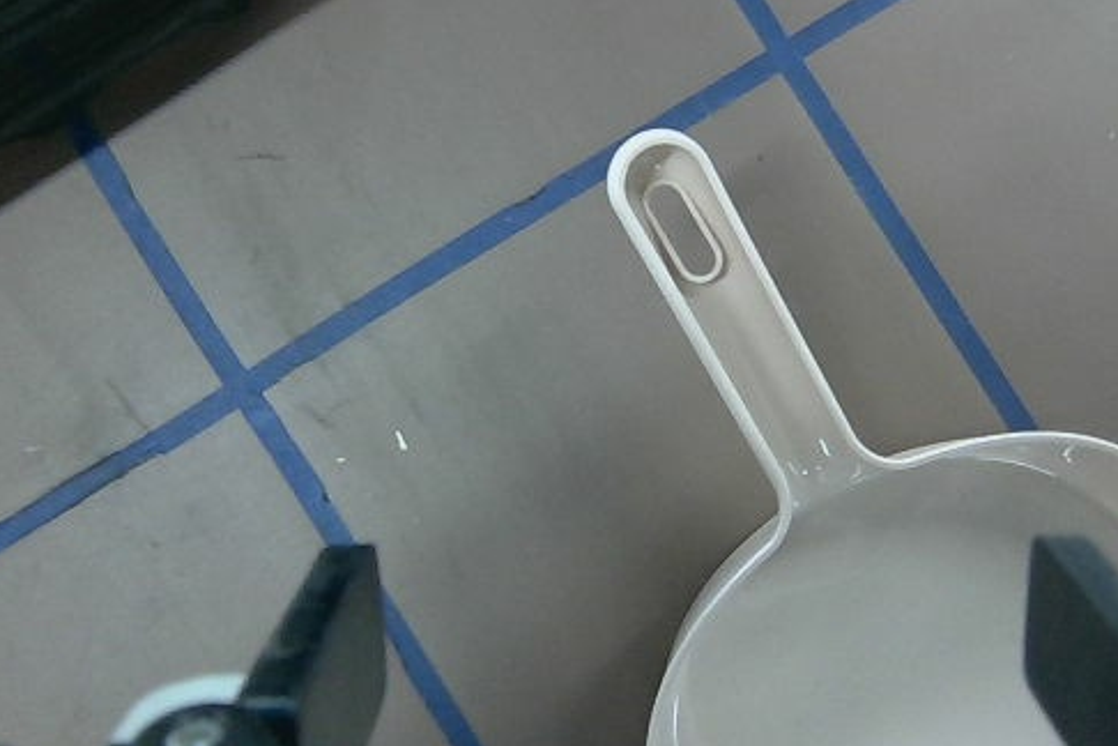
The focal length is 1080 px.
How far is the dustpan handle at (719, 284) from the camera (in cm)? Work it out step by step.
Real size ≈ 14.9 cm
Endpoints: (636, 136), (835, 489)
Size in pixels = sqrt((835 - 636)^2 + (489 - 136)^2) = 405 px
Distance from the camera = focal length * real size / size in pixels = 1080 * 14.9 / 405 = 39.7 cm
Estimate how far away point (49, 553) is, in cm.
39.3
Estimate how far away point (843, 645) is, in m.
0.39
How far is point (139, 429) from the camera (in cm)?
39.6
